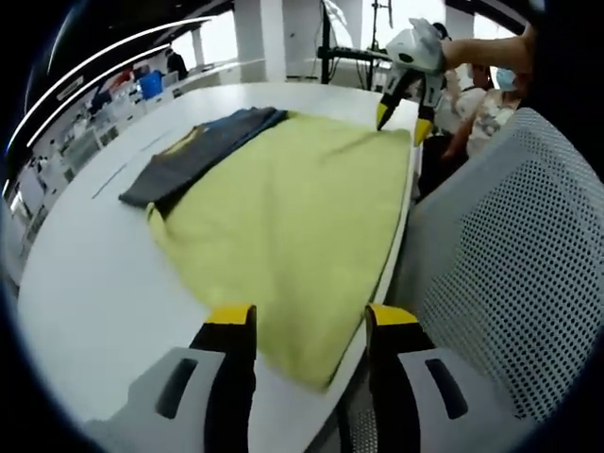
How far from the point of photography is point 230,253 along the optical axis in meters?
0.163

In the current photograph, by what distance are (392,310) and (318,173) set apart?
17.4 centimetres

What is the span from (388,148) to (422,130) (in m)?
0.064

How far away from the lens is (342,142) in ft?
0.915

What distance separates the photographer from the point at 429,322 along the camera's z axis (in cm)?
10.4

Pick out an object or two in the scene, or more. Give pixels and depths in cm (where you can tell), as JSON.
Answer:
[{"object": "yellow cloth", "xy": [293, 203], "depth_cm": 20.0}, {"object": "table", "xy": [85, 283]}]

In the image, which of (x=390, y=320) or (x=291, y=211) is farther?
(x=291, y=211)

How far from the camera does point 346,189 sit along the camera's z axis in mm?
212

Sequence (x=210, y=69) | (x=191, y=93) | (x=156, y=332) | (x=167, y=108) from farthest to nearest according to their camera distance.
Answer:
(x=210, y=69)
(x=191, y=93)
(x=167, y=108)
(x=156, y=332)

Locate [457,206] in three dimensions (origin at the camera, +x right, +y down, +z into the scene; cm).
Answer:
(12.1, -1.3, 13.2)

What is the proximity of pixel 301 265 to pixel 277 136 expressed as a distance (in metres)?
0.228

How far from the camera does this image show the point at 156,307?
12.7 centimetres

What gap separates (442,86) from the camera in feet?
0.642

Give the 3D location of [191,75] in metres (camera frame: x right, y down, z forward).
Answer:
(-2.458, -3.025, 2.731)

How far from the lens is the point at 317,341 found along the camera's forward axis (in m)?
0.117

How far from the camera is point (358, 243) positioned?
0.552ft

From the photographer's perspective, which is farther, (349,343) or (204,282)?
(204,282)

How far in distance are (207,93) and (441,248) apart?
3.135 ft
